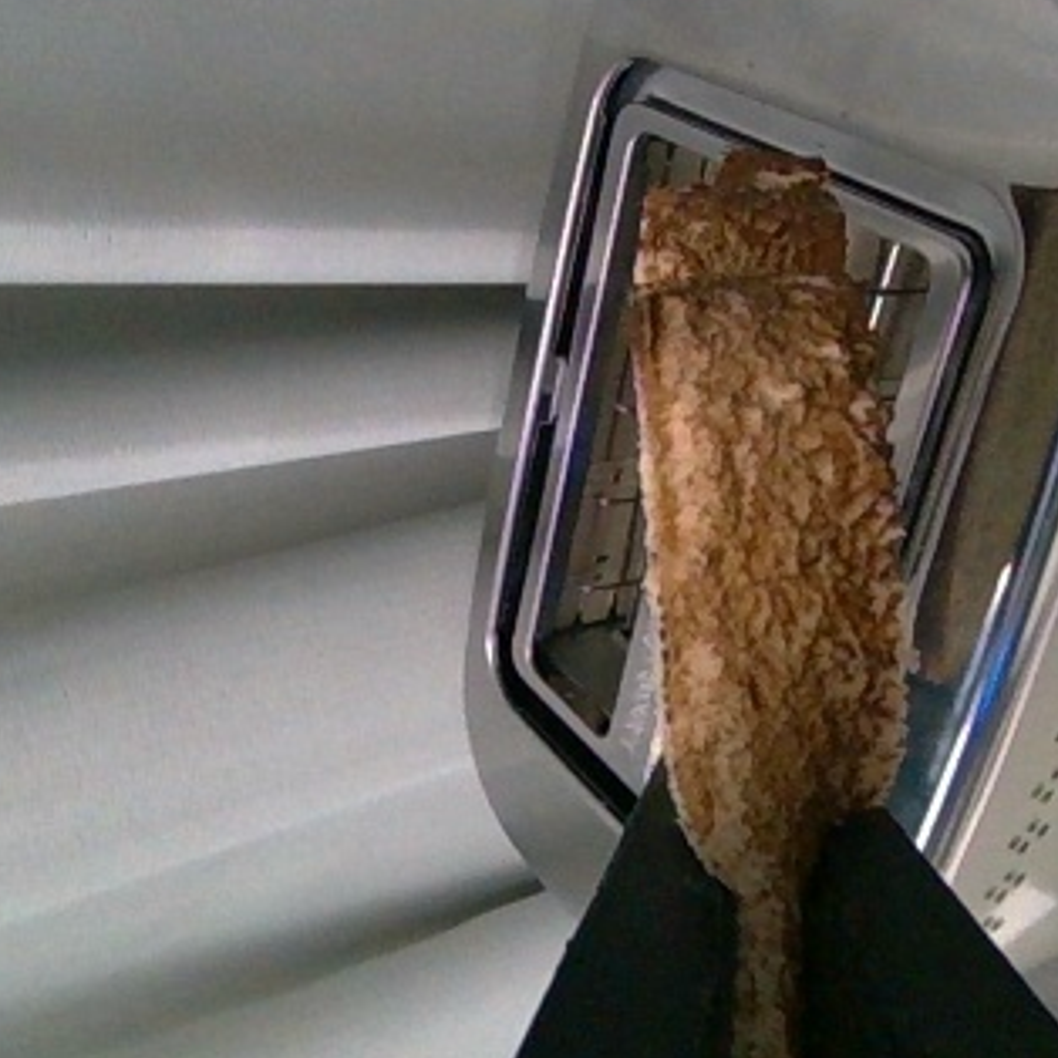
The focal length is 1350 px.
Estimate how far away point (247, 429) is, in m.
0.37
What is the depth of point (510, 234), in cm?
40.6
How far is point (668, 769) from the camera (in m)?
0.09
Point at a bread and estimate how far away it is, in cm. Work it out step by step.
Pixel: (763, 416)
Opposite edges: (664, 702), (902, 680)
Size in pixels = sqrt((902 - 664)^2 + (702 - 680)^2) = 239 px
Actual size: about 1.5 cm
Depth = focal length * actual size / size in pixels = 1350 * 1.5 / 239 = 8.5 cm
